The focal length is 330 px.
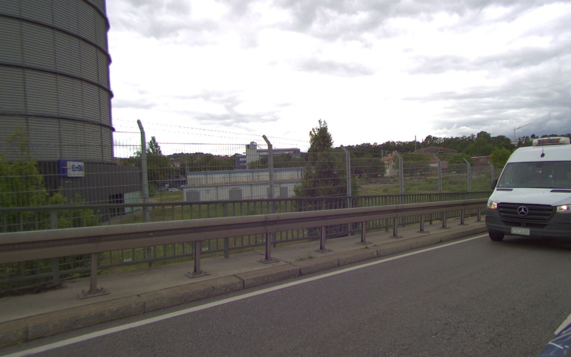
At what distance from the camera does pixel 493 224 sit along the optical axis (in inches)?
326

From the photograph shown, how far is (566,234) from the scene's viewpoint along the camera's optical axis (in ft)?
23.3

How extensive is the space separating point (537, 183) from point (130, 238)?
3301cm

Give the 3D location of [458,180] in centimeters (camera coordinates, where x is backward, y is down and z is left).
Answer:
(-1253, 8, -663)

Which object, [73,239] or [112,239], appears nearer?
[73,239]

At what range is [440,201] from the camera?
31.2ft

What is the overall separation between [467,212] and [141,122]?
11869 millimetres

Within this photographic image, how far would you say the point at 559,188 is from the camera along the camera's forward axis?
7652 millimetres

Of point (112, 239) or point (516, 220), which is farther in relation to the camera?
point (112, 239)

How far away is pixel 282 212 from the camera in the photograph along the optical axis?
260 inches

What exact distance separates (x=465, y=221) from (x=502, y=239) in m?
2.25

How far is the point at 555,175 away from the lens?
8.22 meters

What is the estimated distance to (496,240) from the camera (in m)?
8.50

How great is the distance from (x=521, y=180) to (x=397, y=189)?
3.68 metres

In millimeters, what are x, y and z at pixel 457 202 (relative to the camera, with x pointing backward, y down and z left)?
(-10322, 740, -5417)

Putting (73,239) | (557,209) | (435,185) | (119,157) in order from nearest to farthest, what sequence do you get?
(119,157)
(557,209)
(435,185)
(73,239)

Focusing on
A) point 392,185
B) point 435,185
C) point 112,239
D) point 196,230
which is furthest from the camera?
point 112,239

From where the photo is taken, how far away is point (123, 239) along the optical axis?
31864 mm

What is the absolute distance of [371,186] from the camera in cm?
909

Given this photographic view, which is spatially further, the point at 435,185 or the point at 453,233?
the point at 435,185

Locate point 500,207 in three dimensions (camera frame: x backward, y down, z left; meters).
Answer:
(-8.19, 0.69, -5.39)

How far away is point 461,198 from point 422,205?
2344 millimetres

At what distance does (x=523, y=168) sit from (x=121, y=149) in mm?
10598
